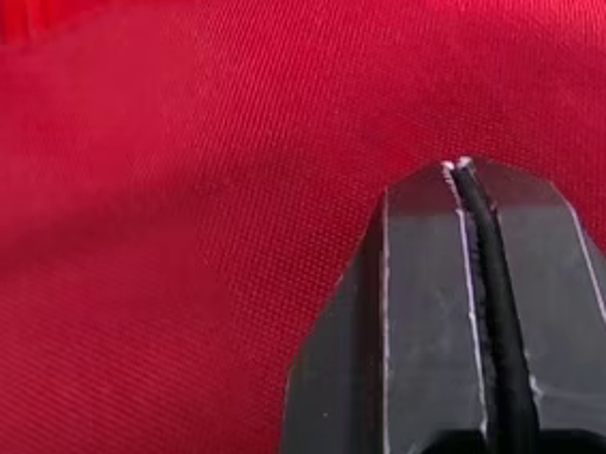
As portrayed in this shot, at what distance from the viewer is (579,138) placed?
0.361ft

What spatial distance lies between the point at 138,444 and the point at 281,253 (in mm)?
27

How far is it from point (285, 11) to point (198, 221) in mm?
37

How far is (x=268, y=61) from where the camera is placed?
4.66 inches

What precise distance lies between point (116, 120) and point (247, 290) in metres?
0.032

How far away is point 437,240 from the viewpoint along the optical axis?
7.3 centimetres

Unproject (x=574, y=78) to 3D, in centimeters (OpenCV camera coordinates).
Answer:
(3.8, -2.1, 11.5)

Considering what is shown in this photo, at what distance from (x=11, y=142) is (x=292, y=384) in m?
0.068

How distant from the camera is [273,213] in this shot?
10.7cm

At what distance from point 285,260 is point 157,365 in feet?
0.063

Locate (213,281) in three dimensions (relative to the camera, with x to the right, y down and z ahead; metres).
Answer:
(-0.011, 0.006, 0.103)

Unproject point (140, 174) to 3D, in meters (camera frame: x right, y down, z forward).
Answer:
(-0.021, -0.007, 0.110)

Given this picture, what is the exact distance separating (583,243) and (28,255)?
0.067m

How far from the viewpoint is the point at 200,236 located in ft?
0.349

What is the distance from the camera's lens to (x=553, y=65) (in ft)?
0.380

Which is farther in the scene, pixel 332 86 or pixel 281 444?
pixel 332 86

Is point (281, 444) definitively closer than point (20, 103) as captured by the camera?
Yes

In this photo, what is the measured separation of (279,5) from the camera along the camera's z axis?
126 millimetres

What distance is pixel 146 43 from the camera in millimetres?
125

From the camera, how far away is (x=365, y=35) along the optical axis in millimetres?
120
